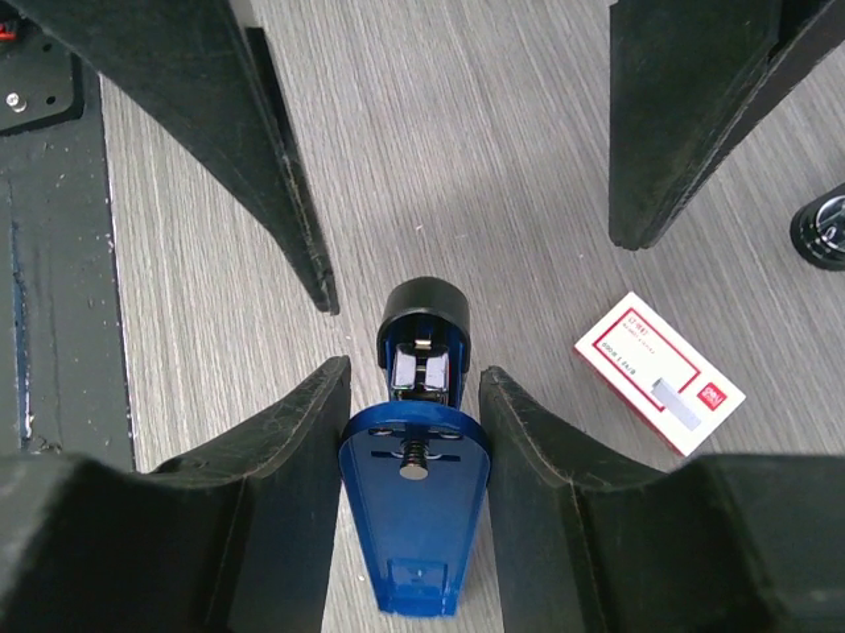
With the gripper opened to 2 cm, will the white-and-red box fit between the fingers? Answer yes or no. No
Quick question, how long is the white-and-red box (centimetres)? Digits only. 6.8
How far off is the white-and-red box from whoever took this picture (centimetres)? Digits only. 23.6
